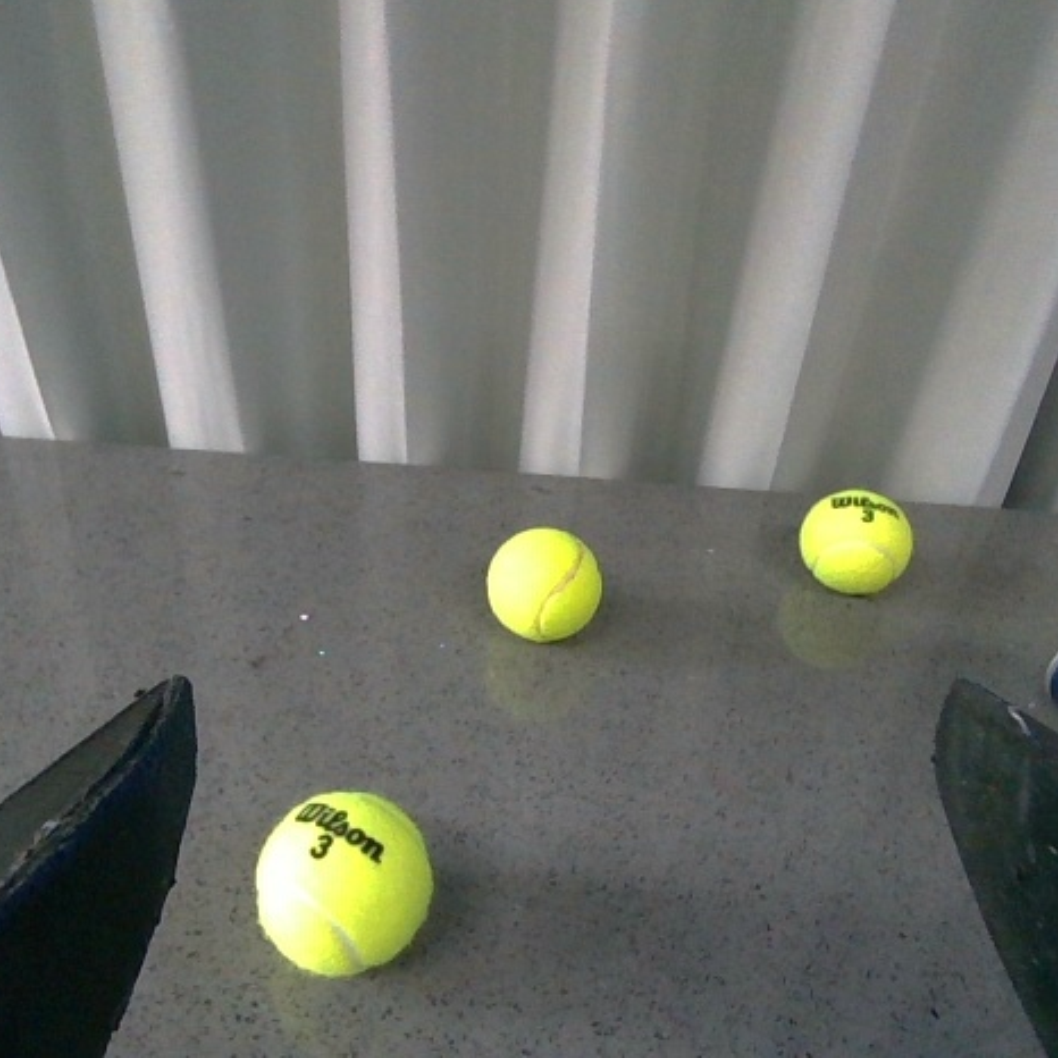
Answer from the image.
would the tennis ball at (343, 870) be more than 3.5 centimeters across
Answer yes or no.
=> Yes
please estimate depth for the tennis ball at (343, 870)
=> 33.0 centimeters
